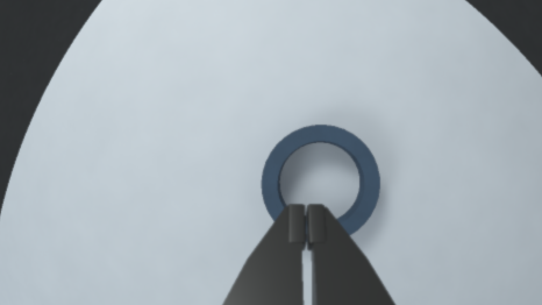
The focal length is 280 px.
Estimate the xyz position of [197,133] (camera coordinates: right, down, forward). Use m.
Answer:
(-0.075, -0.019, 0.277)

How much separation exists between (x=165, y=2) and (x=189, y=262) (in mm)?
297

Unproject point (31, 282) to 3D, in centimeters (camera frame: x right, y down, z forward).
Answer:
(-39.9, 21.1, 31.1)

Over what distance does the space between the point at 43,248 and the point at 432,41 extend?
1.891 feet

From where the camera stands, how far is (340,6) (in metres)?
0.26

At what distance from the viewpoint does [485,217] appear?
0.775ft

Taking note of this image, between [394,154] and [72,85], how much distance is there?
0.40 m

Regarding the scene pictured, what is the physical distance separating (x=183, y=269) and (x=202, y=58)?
0.23m

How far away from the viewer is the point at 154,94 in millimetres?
285

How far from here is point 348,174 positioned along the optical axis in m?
0.26

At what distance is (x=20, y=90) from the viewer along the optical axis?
1.25 m

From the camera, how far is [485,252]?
0.768ft

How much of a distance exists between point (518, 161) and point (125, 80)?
1.522 feet

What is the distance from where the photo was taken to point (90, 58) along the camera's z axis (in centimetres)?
30.0

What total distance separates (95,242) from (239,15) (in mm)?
316

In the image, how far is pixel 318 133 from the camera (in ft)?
0.78

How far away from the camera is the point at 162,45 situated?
28.6 centimetres

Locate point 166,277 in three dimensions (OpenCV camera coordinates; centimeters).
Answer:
(-11.7, 13.8, 27.8)
